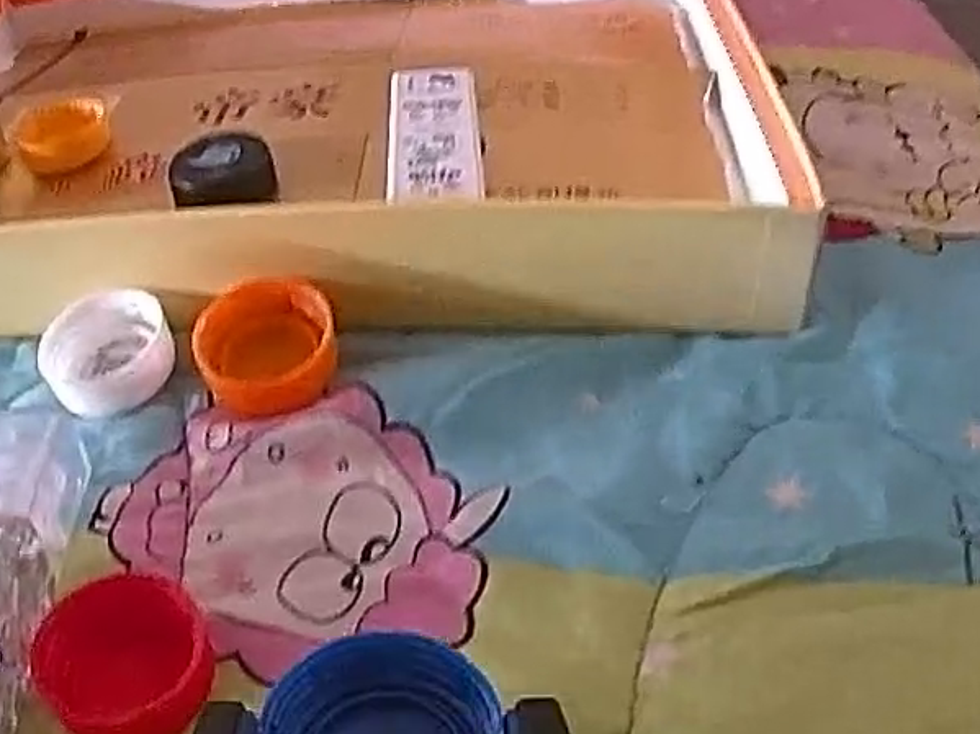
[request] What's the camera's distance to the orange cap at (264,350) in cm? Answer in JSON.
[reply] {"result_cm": 22.2}
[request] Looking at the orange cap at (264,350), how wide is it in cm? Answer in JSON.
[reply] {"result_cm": 3.1}
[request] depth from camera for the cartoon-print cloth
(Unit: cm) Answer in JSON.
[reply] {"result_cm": 16.2}
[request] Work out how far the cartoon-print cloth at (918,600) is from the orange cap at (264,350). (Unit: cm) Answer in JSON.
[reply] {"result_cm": 14.5}
